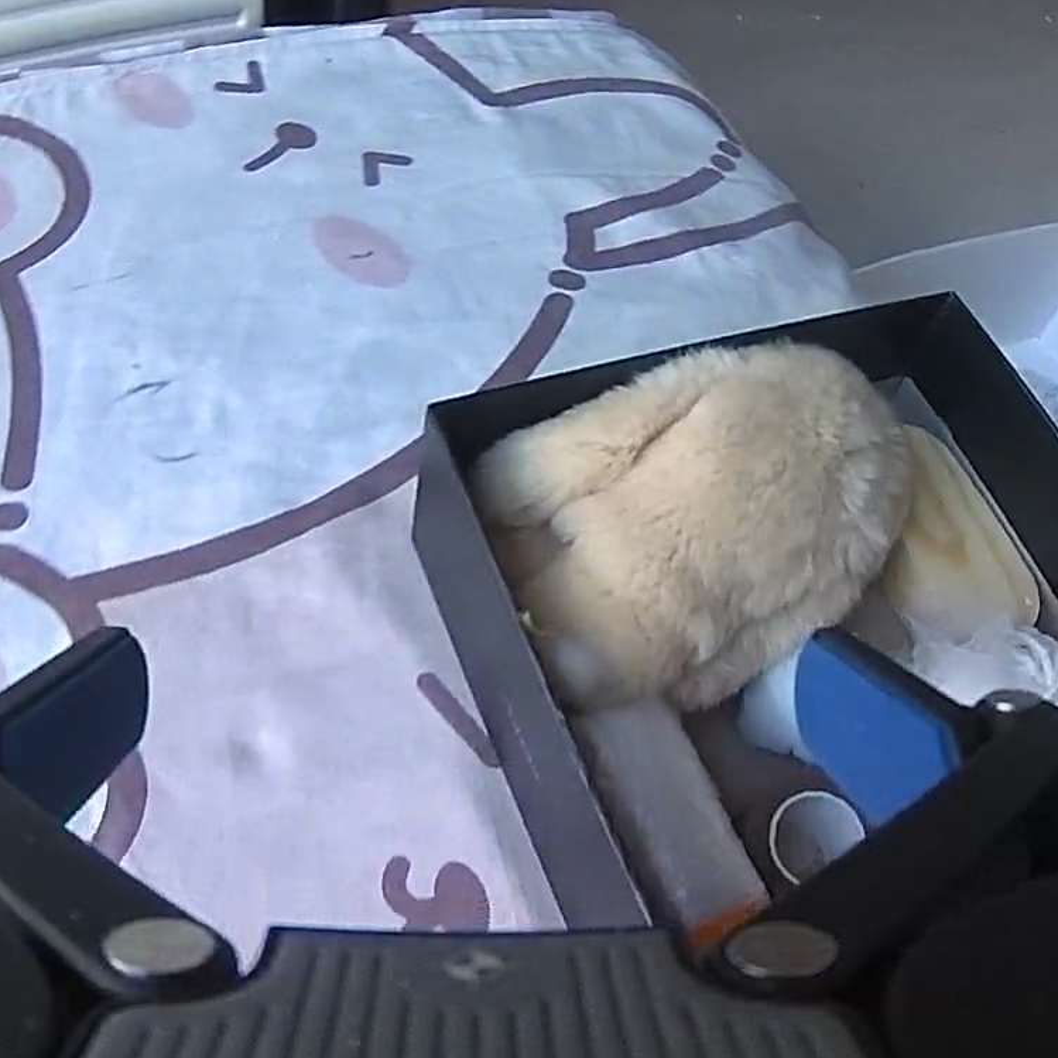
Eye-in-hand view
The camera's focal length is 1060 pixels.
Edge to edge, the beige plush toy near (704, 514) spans 9.0cm.
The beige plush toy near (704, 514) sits 26.9cm from the camera.
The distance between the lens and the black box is 36.3cm.
